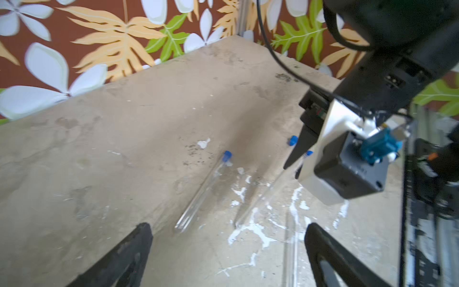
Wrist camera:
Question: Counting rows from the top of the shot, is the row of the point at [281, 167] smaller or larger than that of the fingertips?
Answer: The row number is smaller for the point at [281, 167].

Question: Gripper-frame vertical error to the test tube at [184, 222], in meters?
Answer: In the gripper frame, the vertical correction needed to align with the test tube at [184, 222] is 0.133 m down.

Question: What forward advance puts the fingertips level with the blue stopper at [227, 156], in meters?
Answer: 0.214 m forward.

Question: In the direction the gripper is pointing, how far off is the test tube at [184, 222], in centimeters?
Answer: Around 11.0 cm to go.

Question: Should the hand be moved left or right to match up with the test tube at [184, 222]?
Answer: For the test tube at [184, 222], it's left.

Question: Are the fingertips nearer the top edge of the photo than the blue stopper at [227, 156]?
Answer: No.

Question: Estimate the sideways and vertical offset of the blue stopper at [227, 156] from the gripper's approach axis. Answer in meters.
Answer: Move the gripper 0.003 m left and 0.082 m down.

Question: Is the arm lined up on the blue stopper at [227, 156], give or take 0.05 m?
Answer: No.

